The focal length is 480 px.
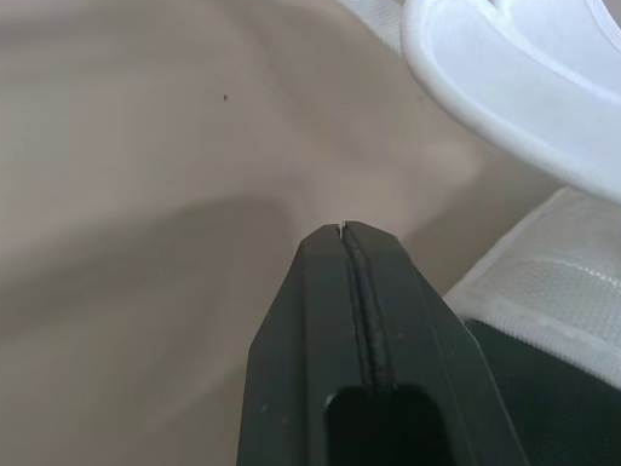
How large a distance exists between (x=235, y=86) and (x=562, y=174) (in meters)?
0.076

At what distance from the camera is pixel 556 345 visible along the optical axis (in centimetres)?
8.6

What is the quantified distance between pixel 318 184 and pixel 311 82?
0.031m

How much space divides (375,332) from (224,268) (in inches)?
1.63

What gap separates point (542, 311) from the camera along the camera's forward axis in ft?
0.298

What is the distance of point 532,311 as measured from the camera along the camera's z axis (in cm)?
9.2

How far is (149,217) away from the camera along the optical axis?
3.70 inches

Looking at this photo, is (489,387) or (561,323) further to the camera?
(561,323)

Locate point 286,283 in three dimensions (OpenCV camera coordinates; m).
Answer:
(-0.004, 0.008, 0.078)

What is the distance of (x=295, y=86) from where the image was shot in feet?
0.413

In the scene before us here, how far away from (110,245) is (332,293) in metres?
0.046

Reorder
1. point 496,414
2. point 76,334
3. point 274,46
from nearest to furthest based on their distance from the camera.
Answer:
point 496,414, point 76,334, point 274,46

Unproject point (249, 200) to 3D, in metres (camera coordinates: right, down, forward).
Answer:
(-0.013, -0.007, 0.105)

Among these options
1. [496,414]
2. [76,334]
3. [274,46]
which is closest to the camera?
[496,414]

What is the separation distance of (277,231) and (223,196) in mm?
14

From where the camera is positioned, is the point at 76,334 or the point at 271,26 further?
the point at 271,26

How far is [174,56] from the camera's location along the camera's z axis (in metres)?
0.113

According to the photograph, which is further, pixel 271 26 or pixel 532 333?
pixel 271 26

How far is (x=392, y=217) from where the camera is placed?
0.418ft

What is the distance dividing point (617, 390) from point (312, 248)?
0.056m

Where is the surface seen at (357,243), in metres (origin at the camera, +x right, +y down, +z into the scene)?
(0.008, 0.002, 0.082)

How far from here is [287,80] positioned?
126 mm

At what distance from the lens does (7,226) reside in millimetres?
83
